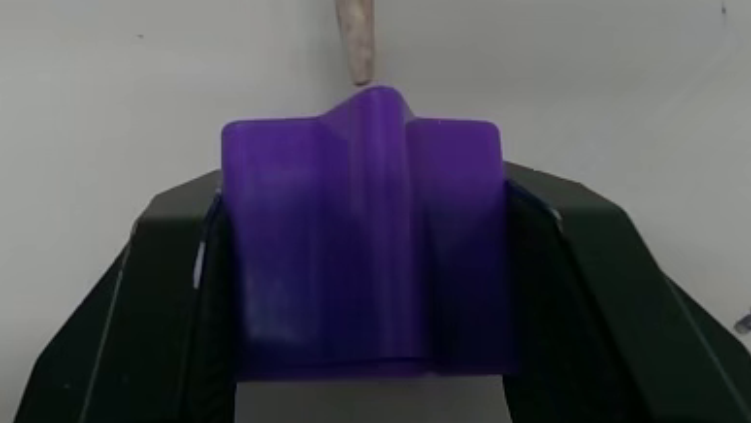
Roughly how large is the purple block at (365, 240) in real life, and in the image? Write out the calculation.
Real span ≈ 2.8 cm
Edge pixels: (359, 94), (372, 375)
Apparent span = √((372 - 359)² + (375 - 94)²) = 281 px
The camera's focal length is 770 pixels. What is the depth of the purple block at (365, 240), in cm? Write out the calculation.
Depth = focal length × real span / apparent span = 770 × 2.8 / 281 = 7.7 cm
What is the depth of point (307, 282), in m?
0.08
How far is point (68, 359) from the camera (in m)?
0.07
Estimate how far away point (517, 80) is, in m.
0.11
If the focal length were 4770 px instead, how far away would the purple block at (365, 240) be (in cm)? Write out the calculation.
Depth = focal length × real span / apparent span = 4770 × 2.8 / 281 = 47.5 cm
